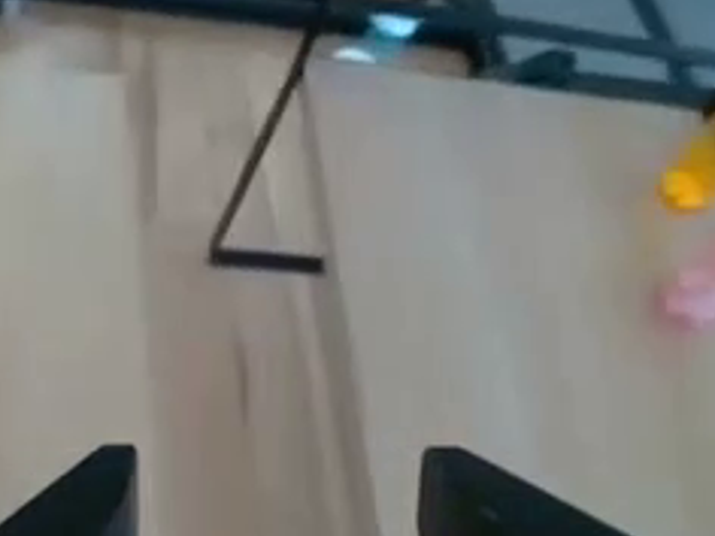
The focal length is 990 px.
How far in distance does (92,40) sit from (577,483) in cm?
40.6

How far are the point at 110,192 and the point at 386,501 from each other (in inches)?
11.29

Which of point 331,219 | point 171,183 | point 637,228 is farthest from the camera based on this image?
point 171,183

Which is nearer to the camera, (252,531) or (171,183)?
(252,531)

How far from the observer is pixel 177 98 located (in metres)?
0.591

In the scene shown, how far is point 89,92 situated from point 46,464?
0.242 meters

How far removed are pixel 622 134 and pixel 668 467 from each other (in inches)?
6.45

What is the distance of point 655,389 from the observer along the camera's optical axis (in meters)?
0.378

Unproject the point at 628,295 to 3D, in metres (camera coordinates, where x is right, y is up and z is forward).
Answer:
(0.103, -0.011, 0.403)

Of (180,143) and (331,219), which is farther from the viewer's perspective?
(180,143)

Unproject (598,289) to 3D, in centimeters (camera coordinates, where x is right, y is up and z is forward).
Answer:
(9.0, -0.9, 39.9)

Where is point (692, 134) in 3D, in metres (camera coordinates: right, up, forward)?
(0.147, 0.059, 0.476)

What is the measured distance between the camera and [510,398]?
13.86 inches

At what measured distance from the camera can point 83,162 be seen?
0.534 m

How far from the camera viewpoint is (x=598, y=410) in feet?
1.191

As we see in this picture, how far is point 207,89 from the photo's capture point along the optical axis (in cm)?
60.3

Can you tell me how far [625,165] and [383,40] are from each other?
274 millimetres

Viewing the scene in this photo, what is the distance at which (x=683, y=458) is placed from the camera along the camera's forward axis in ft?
1.193

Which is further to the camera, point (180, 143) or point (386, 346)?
point (180, 143)

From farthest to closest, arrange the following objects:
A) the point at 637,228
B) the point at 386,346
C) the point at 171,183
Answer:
the point at 171,183, the point at 637,228, the point at 386,346

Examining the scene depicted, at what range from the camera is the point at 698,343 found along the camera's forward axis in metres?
0.400

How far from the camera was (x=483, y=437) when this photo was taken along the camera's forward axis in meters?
0.337

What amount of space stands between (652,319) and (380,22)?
0.292 meters
